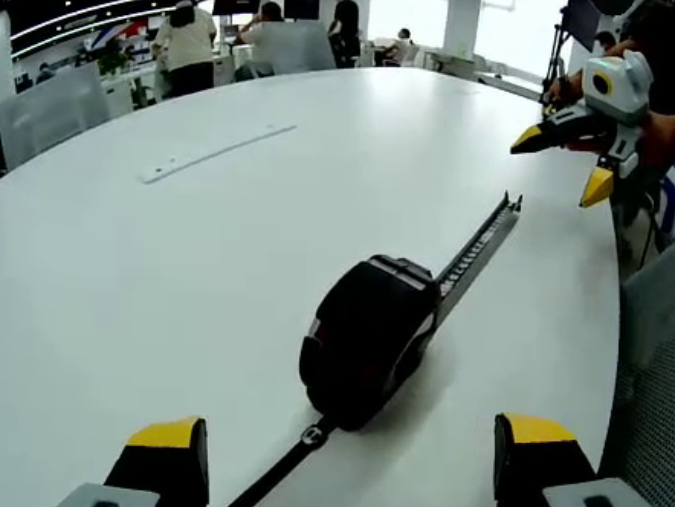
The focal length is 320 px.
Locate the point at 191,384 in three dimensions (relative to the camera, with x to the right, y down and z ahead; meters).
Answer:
(-0.094, 0.081, 0.180)

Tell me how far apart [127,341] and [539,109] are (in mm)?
1405

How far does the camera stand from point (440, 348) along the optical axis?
0.206 metres

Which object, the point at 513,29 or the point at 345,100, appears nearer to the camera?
the point at 345,100

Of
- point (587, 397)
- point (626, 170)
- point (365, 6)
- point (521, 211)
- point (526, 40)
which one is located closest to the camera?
point (587, 397)

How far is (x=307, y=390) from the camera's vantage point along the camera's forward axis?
0.550 feet

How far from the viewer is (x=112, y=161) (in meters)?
0.463

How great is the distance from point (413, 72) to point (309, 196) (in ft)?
4.167

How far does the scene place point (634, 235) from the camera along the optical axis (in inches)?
65.41

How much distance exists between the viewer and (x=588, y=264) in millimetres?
278

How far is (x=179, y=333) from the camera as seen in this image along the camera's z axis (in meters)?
0.209

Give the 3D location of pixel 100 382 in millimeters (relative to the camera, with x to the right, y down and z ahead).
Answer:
(-169, 87, 170)

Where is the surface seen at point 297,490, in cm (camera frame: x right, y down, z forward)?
(-2.4, 12.2, 13.5)

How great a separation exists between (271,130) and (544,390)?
0.538 m

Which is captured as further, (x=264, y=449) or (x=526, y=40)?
(x=526, y=40)

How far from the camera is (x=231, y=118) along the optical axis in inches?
23.74

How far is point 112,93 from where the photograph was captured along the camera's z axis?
2163 millimetres

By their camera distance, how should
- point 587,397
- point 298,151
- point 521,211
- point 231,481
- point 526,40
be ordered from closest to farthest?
point 231,481 < point 587,397 < point 521,211 < point 298,151 < point 526,40

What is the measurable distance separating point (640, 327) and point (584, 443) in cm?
16.3

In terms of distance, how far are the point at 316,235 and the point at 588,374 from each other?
10.37 inches

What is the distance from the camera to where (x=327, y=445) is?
0.513ft

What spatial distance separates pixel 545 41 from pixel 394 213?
5.264 meters

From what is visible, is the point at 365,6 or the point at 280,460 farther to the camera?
the point at 365,6
